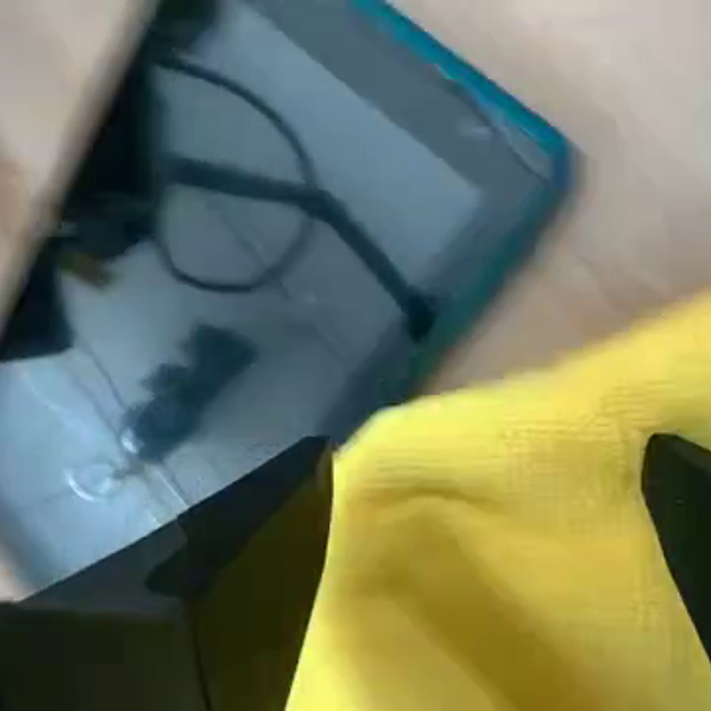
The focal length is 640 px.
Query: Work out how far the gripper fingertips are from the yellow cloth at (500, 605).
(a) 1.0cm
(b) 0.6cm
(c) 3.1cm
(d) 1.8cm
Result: c
